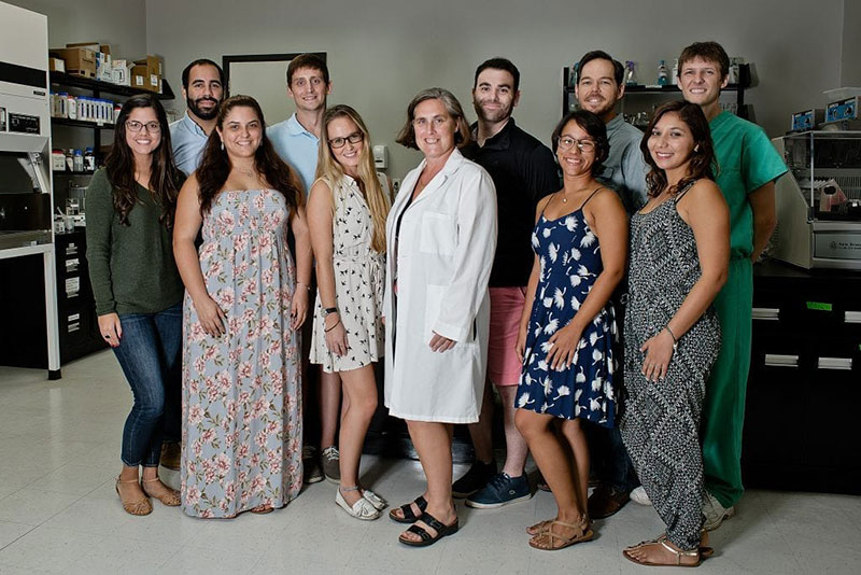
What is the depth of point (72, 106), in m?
5.71
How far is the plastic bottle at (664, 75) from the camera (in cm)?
619.9
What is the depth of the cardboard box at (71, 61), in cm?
577.7
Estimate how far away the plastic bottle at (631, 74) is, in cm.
633.6
